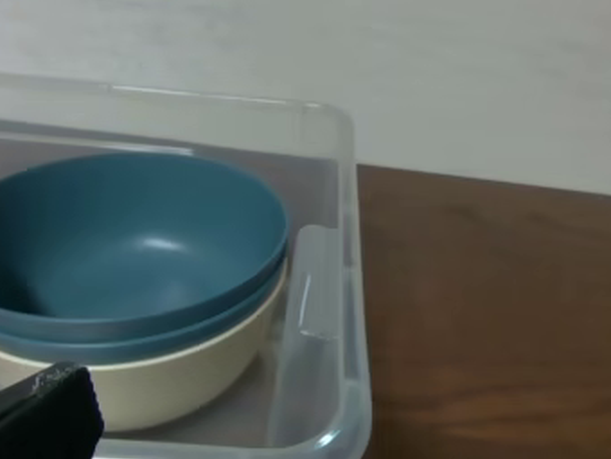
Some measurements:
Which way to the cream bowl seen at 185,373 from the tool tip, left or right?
Left.

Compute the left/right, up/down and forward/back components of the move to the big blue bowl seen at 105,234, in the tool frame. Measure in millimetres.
158 millimeters left, 90 millimeters down, 236 millimeters forward.

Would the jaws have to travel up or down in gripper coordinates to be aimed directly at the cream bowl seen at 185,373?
Down.

